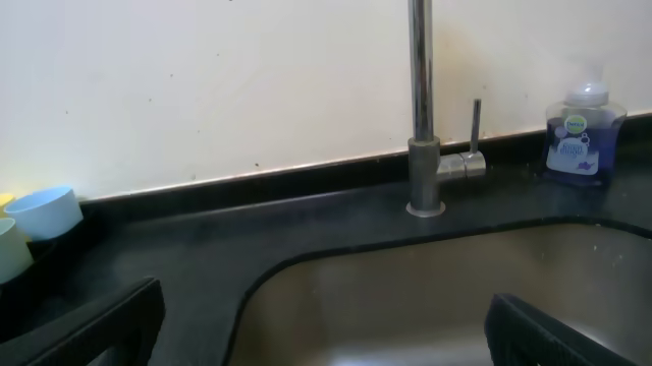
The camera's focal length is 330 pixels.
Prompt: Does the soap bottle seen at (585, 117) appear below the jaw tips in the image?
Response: No.

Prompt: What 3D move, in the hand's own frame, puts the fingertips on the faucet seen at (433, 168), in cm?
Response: The fingertips will meet the faucet seen at (433, 168) after a gripper-frame move of 12.2 cm right, 9.1 cm down and 28.8 cm forward.

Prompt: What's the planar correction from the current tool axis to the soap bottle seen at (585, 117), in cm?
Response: To center the soap bottle seen at (585, 117) on the tool axis, the gripper moves 30.5 cm right and 3.8 cm down.

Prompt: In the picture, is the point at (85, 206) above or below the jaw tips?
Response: The point at (85, 206) appears above the jaw tips in the picture.

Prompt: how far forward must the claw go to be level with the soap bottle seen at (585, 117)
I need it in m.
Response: Around 0.323 m forward.

